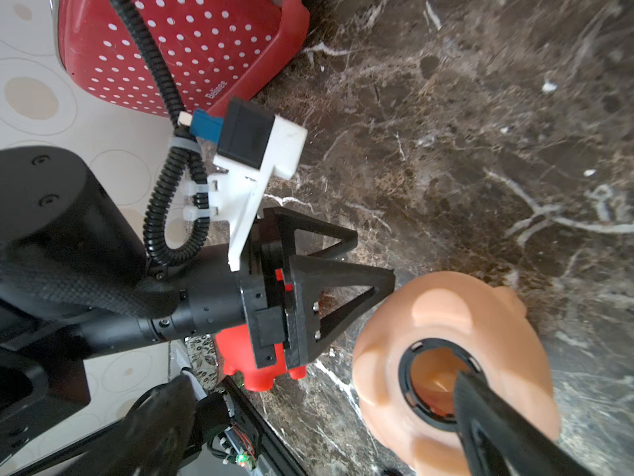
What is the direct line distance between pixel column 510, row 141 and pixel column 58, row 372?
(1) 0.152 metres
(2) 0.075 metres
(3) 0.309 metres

(3) 0.309 metres

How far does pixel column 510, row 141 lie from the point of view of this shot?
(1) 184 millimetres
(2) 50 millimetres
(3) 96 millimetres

(1) 184 millimetres

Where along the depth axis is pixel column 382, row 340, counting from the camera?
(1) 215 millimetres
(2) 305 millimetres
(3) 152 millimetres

(3) 152 millimetres

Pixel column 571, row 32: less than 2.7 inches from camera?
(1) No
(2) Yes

(1) No

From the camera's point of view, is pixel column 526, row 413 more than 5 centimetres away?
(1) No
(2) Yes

(2) Yes

